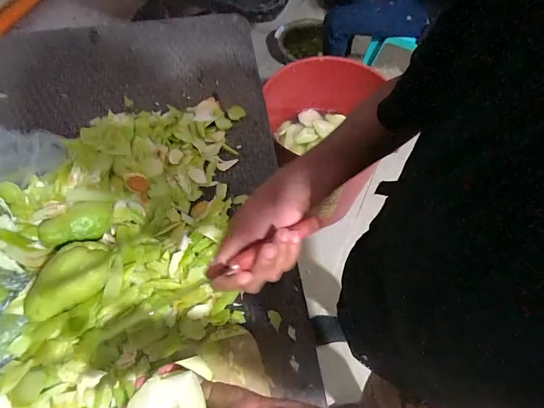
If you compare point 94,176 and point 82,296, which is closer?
point 82,296

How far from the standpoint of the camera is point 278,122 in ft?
4.554

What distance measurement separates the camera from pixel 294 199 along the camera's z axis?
36.1 centimetres

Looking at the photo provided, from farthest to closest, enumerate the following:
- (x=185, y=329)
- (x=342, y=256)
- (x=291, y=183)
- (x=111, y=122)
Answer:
(x=342, y=256), (x=111, y=122), (x=185, y=329), (x=291, y=183)

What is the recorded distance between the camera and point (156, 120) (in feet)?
2.343

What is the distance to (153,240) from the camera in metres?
0.603

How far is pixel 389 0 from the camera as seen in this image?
1.372 metres

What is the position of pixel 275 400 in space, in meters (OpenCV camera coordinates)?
(0.003, 0.182, 0.308)

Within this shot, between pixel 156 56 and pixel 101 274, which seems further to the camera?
pixel 156 56

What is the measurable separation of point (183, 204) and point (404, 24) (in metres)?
1.337

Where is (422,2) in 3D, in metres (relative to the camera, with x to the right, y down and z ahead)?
(0.654, -0.881, 1.432)

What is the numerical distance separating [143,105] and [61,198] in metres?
0.339

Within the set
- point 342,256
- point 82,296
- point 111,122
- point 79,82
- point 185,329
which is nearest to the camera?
point 82,296

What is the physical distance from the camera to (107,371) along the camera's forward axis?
0.489m

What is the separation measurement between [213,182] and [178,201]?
0.272 ft

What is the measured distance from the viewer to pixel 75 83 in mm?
782

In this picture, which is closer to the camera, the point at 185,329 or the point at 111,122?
the point at 185,329

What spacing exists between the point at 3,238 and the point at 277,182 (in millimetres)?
443

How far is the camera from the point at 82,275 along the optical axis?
476 mm

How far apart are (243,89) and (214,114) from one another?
12.4 centimetres

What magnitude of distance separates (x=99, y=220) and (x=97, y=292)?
0.119m

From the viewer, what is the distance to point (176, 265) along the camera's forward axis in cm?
56.6

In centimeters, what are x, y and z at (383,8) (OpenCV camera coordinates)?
(47.3, -83.1, 138.8)
